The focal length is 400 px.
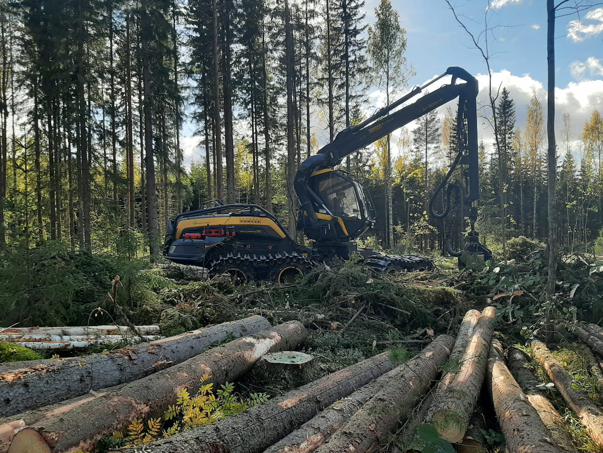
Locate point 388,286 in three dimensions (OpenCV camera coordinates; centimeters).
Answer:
(144, 99, 665)

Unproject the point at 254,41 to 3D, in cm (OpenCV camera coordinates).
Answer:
(-215, -838, 1827)

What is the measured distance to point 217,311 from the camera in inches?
226

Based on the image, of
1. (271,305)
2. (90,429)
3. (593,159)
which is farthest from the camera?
(593,159)

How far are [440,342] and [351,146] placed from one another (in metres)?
6.73

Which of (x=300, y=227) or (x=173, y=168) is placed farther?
(x=173, y=168)

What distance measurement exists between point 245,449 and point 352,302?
4156mm

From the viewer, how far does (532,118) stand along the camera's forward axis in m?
38.1

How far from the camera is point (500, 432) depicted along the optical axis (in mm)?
2986

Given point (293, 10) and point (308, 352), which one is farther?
point (293, 10)

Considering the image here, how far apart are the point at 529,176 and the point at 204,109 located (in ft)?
131

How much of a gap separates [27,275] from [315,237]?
6454 millimetres

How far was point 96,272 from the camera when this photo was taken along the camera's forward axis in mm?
6270

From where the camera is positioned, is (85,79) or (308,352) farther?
(85,79)

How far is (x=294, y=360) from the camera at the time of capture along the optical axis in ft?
12.8

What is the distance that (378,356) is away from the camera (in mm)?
4355

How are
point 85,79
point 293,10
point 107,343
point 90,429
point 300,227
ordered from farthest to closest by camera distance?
point 293,10 → point 85,79 → point 300,227 → point 107,343 → point 90,429

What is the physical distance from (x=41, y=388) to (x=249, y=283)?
17.5ft

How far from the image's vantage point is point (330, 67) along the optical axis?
20312mm

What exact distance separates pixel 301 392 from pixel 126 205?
1903 centimetres

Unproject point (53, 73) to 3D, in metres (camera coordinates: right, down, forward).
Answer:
(-8.77, -5.40, 14.24)

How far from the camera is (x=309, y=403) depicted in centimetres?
311

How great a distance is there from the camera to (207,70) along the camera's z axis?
18.3 metres
